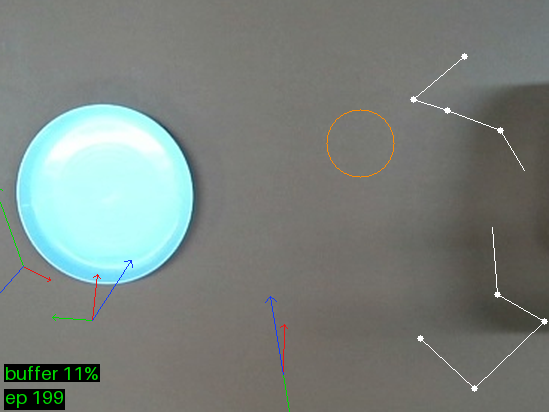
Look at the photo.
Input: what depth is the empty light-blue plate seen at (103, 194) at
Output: 23.8 in.
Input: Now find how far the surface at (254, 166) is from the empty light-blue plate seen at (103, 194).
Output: 6.4 in.
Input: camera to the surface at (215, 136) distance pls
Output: 24.0 in.
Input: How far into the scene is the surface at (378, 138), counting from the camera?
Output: 24.2 in.
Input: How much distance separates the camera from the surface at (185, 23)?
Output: 23.6 in.
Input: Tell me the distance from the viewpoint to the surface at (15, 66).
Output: 23.5 in.
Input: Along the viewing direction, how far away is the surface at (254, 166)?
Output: 24.1 in.
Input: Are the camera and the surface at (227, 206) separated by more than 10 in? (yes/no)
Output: Yes.
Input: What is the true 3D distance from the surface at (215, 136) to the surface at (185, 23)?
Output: 4.7 in.
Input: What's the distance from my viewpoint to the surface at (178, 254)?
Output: 24.1 in.
